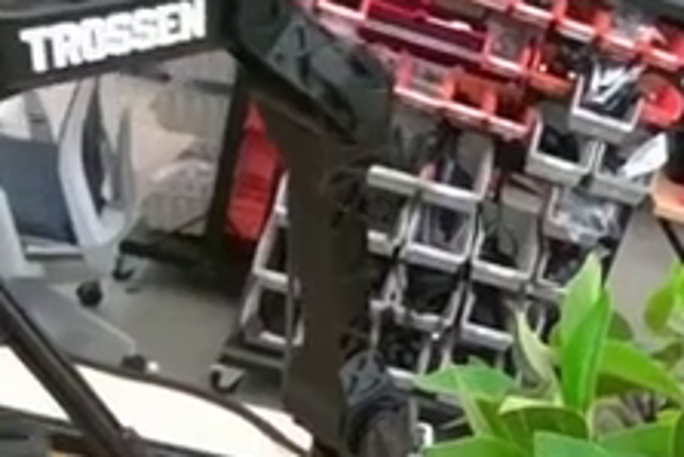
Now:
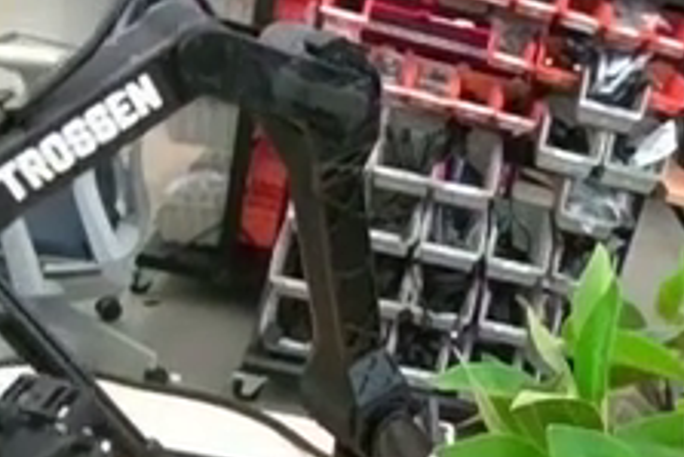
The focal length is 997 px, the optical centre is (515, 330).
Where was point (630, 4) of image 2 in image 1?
[626, 15]
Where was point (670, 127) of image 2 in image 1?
[660, 140]
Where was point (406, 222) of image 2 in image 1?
[393, 221]
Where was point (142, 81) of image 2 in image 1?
moved
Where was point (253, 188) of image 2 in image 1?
[240, 179]
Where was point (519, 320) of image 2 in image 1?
[503, 324]
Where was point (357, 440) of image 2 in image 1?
[344, 440]
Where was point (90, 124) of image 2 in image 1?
moved
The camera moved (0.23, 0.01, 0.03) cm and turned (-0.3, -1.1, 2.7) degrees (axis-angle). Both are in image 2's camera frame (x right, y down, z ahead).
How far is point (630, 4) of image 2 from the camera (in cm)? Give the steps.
Same point in image 1: (626, 15)
Lens distortion: small
Corrected for the turn = (626, 15) rotated by (0.3, 1.1, -2.7) degrees = (630, 3)
Shift in y = 3 − 4 = -1 px, too small to triangulate
Depth ≈ 222.6 cm
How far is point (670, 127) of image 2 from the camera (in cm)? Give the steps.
Same point in image 1: (660, 140)
Lens distortion: small
Corrected for the turn = (660, 140) rotated by (0.3, 1.1, -2.7) degrees = (670, 127)
Shift in x = 670 − 670 = 0 px, too small to triangulate
Depth ≈ 229.8 cm
